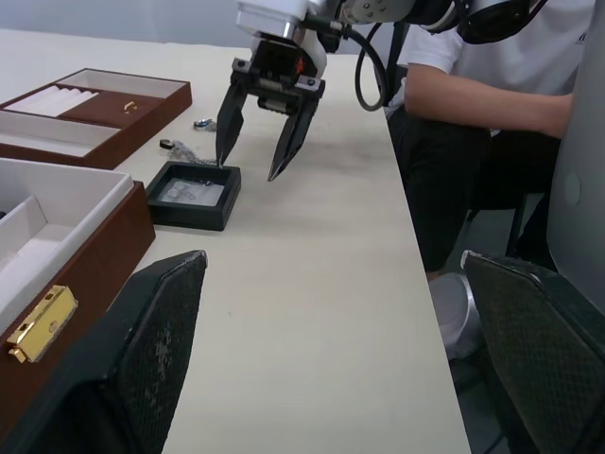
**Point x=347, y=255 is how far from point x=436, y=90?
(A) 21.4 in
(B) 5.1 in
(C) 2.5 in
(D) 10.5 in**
A

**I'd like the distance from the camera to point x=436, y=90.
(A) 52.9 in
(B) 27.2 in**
B

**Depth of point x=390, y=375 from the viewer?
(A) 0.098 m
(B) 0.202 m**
B

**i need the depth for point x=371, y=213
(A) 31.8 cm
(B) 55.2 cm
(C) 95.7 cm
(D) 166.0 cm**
A

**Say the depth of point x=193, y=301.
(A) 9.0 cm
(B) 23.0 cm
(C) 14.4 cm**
A

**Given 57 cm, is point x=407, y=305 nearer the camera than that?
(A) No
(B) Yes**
B

